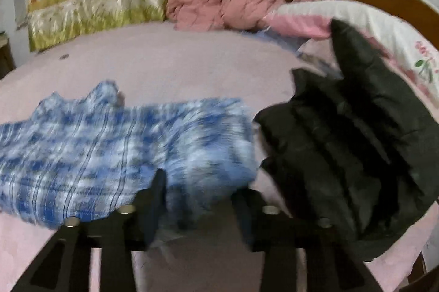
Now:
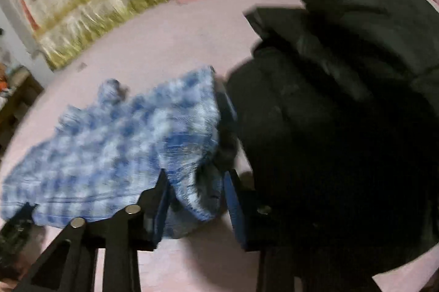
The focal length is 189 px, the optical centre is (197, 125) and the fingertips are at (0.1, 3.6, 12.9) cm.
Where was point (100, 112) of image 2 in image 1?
[101, 110]
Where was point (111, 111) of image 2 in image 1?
[115, 113]
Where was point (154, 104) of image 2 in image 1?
[169, 118]
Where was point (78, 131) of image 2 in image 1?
[71, 122]
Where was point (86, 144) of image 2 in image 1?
[84, 136]
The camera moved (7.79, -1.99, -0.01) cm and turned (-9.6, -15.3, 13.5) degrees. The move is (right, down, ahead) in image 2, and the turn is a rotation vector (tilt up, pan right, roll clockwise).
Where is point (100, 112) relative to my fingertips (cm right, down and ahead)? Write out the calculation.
Match in image 1: (101, 110)
Lens distortion: significant, but it mostly cancels in the depth
Corrected for the turn = (101, 110) rotated by (9.6, 15.3, -13.5) degrees = (152, 96)
Disparity in x = 152 − 100 = 52 px
Pixels from centre = 152 − 197 = -45 px
Depth = (focal length × move right − pixels from centre × move ahead) / disparity = (189 × 7.79 − (-45) × (-0.01)) / 52 = (1472.31 − 0.45) / 52 = 1471.86 / 52 = 28.3 cm
Right of the camera ≈ -16.0 cm
Down from the camera ≈ -2.2 cm
From the fingertips = (right, down, depth) − fingertips = (-16.0, -2.2, 28.3) − (0.1, 3.6, 12.9) = (-16.1, -5.8, 15.4) cm
Between the fingers? no
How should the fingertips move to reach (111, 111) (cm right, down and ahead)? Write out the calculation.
Match in image 1: (115, 113)
Lens distortion: small
Corrected for the turn = (115, 113) rotated by (9.6, 15.3, -13.5) degrees = (165, 96)
Disparity in x = 165 − 111 = 54 px
Pixels from centre = 165 − 197 = -32 px
Depth = (focal length × move right − pixels from centre × move ahead) / disparity = (189 × 7.79 − (-32) × (-0.01)) / 54 = (1472.31 − 0.32) / 54 = 1471.99 / 54 = 27.3 cm
Right of the camera ≈ -13.4 cm
Down from the camera ≈ -2.2 cm
From the fingertips = (right, down, depth) − fingertips = (-13.4, -2.2, 27.3) − (0.1, 3.6, 12.9) = (-13.5, -5.8, 14.4) cm
Between the fingers? no
